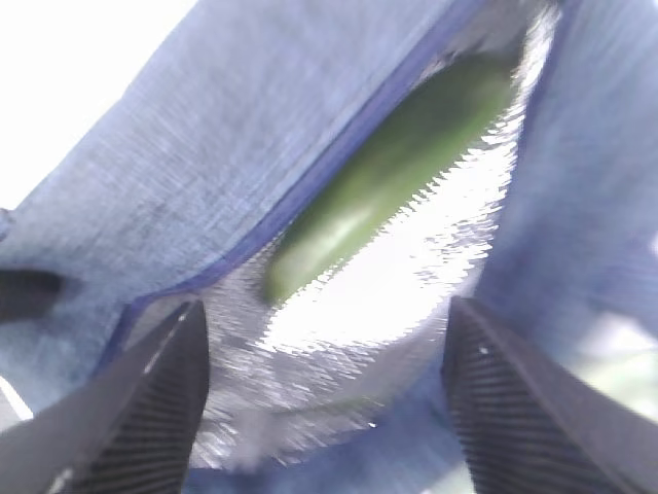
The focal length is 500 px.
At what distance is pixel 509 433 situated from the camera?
8.6 centimetres

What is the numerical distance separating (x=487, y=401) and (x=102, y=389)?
0.07 m

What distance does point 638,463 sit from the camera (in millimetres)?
61

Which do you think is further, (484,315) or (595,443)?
(484,315)

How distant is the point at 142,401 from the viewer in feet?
0.26

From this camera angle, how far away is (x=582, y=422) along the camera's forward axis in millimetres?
71

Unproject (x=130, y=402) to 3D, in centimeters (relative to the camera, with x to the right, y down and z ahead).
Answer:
(-3.0, 2.6, 7.7)

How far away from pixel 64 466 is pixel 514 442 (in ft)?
0.22

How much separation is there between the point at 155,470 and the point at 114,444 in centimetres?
2.1

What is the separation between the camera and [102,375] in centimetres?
8.5

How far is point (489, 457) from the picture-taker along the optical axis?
95 millimetres

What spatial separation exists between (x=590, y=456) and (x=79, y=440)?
0.213ft

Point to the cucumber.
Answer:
(396,170)

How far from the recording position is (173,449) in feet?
0.32

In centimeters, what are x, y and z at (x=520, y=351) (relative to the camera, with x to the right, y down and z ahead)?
(3.4, 2.2, 9.2)

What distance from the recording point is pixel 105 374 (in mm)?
85
